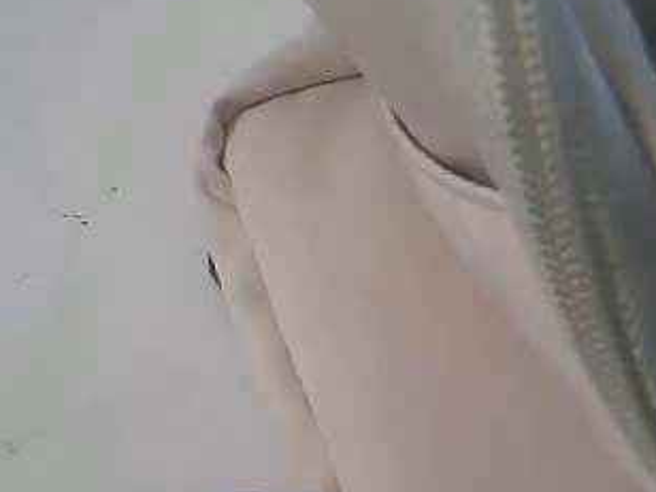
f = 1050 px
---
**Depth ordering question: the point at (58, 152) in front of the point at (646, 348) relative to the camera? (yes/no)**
no

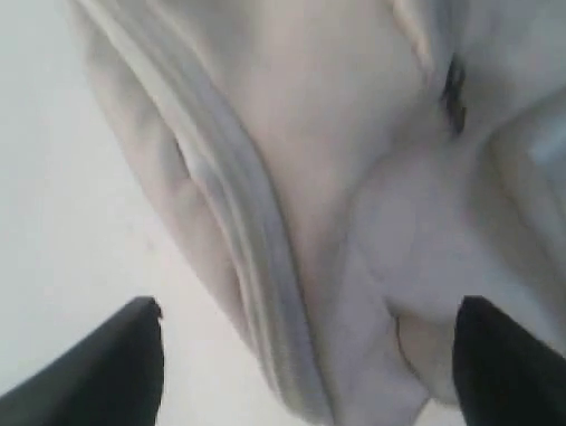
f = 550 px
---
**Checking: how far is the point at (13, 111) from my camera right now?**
approximately 14.6 inches

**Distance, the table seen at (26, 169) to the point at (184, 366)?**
approximately 6.5 inches

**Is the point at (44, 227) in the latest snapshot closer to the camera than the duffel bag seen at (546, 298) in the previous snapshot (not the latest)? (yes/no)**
no

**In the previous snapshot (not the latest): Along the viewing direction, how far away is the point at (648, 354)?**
approximately 4.4 inches

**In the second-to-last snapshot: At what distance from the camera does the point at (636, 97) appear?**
approximately 4.2 inches

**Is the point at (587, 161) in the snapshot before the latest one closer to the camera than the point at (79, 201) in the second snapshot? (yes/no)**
yes

